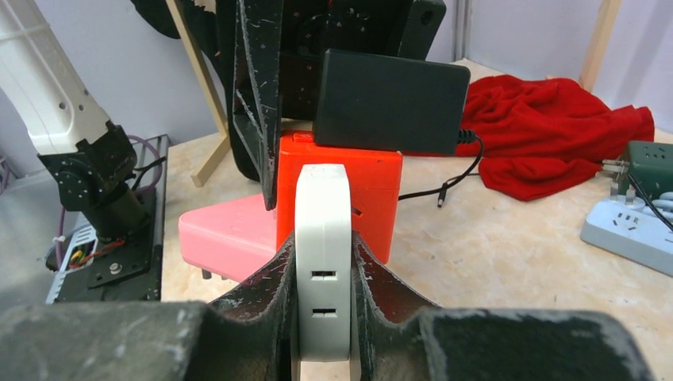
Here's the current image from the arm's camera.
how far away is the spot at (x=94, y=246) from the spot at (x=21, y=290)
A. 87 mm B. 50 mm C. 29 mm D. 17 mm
A
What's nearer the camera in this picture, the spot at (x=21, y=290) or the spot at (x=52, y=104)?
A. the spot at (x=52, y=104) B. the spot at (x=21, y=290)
A
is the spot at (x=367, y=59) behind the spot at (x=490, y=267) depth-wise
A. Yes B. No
B
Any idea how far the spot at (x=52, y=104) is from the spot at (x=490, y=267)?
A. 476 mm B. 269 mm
A
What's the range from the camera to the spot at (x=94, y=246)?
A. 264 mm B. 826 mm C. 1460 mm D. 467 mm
D
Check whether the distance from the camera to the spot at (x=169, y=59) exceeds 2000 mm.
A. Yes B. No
B
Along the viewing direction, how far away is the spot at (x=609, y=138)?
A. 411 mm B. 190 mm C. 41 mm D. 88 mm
A
